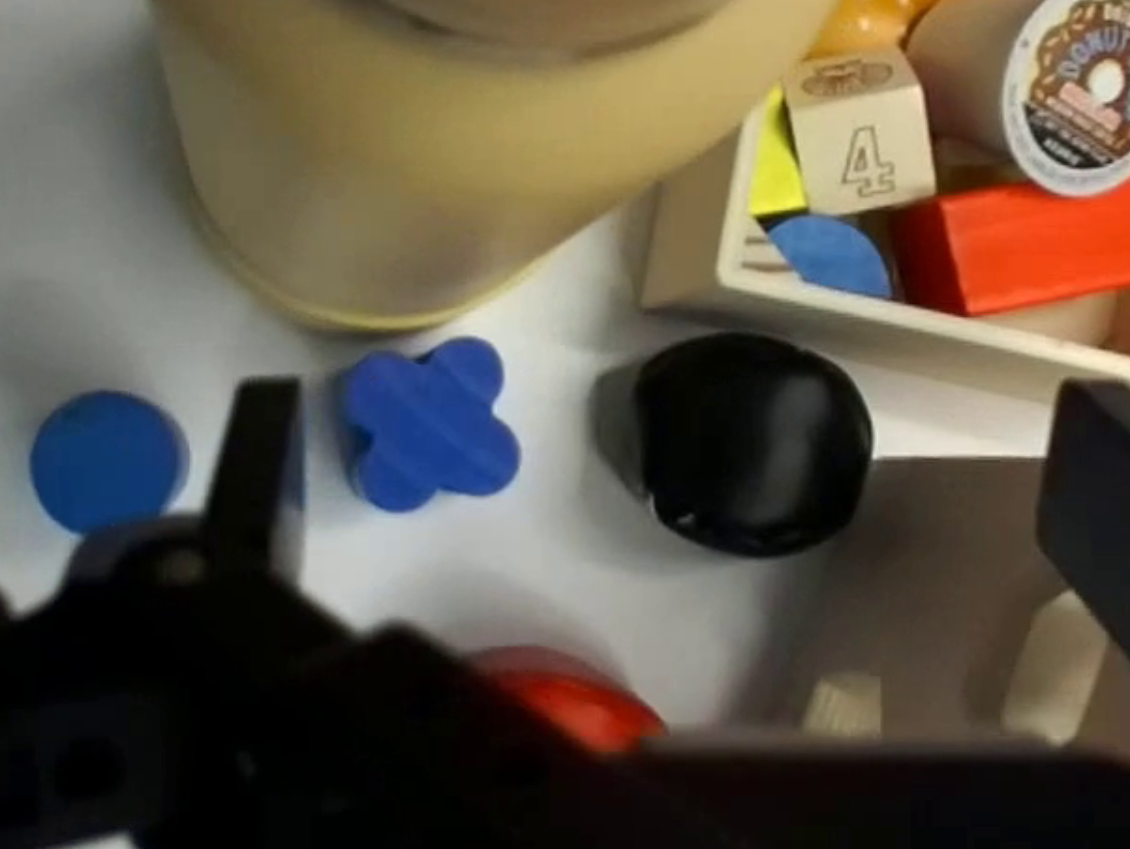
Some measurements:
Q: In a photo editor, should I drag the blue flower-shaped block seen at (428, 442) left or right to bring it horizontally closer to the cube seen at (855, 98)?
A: right
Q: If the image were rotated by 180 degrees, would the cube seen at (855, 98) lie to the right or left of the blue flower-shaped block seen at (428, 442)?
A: left
